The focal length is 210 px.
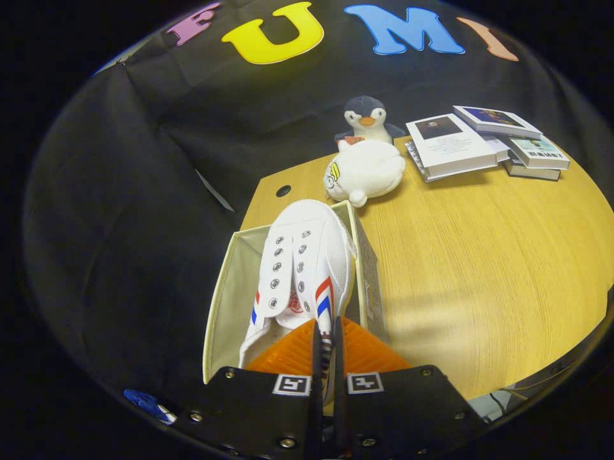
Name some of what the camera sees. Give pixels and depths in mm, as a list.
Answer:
- open storage box (230, 300): 277 mm
- white plush toy (366, 171): 408 mm
- white shoe (303, 268): 154 mm
- penguin plush (366, 118): 420 mm

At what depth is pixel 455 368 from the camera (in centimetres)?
18.2

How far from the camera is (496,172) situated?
1.084ft

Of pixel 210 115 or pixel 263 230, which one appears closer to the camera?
pixel 263 230

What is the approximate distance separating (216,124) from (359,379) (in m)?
0.930

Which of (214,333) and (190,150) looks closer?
(214,333)

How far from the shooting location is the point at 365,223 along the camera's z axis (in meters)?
0.443

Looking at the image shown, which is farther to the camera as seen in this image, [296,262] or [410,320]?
[410,320]

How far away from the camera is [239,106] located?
62.7cm

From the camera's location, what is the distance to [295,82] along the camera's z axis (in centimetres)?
54.0

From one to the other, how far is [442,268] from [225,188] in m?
0.998

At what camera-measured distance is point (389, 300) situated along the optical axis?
31.6 cm

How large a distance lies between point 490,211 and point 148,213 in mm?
1040

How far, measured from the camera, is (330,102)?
0.599 meters

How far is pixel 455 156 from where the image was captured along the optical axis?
0.324 meters

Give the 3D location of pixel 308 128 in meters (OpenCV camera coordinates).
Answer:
(-0.003, -0.434, 0.700)

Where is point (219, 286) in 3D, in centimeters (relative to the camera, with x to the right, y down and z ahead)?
(-12.6, 8.9, 26.9)

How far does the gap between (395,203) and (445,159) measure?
161 mm
